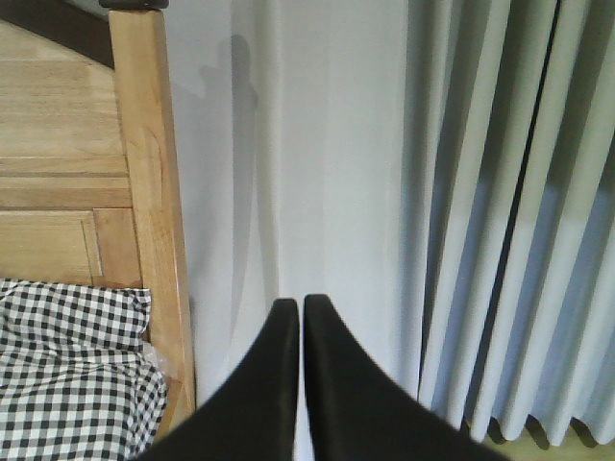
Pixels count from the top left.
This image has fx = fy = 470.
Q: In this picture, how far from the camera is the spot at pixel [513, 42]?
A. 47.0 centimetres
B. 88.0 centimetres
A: B
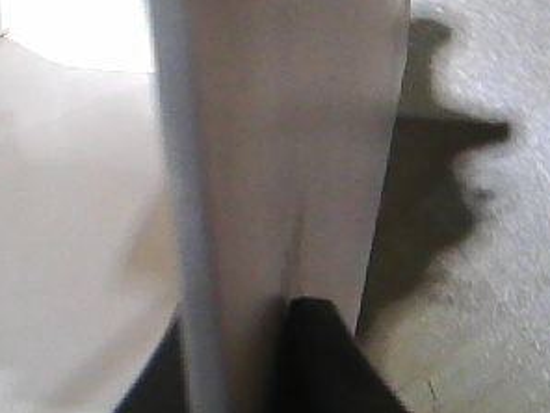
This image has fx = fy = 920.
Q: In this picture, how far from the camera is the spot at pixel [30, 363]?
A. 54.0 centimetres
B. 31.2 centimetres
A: B
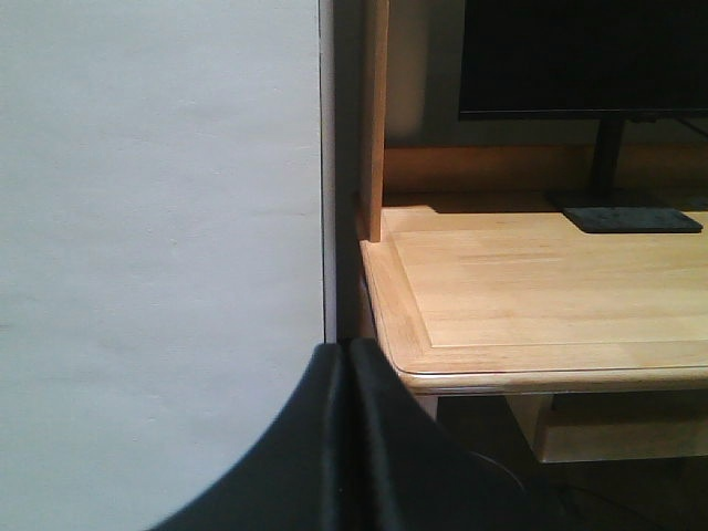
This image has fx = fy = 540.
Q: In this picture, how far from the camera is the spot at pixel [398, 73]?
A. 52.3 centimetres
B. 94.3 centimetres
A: B
